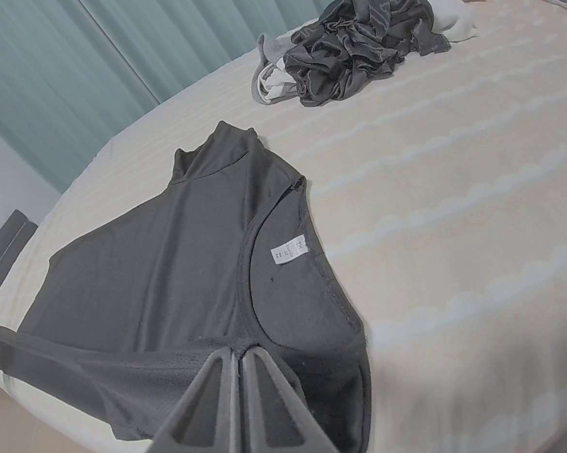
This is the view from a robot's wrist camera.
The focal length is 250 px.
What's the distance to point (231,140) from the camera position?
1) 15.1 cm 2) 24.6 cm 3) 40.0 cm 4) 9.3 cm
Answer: 3
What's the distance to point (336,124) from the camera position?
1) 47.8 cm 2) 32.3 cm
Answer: 2
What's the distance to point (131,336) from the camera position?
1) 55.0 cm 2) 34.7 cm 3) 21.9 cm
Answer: 3
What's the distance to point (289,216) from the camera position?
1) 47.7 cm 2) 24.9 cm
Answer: 2
